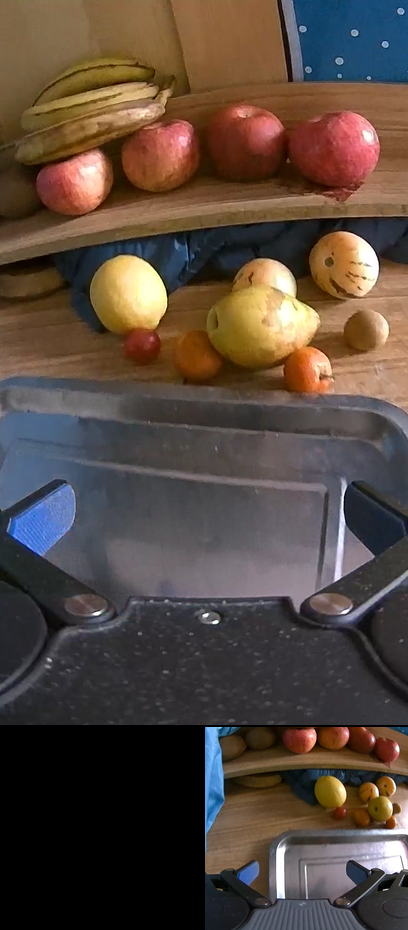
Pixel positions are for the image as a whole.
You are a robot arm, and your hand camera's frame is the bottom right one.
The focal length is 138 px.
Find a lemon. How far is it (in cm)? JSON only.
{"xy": [330, 791], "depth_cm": 22.0}
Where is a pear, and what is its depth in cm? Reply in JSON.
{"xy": [379, 808], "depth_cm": 21.7}
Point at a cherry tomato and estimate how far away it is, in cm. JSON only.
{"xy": [339, 813], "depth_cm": 23.9}
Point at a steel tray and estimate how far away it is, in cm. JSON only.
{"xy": [279, 857], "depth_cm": 20.0}
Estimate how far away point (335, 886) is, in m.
0.195
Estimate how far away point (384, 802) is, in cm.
21.6
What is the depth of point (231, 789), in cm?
26.3
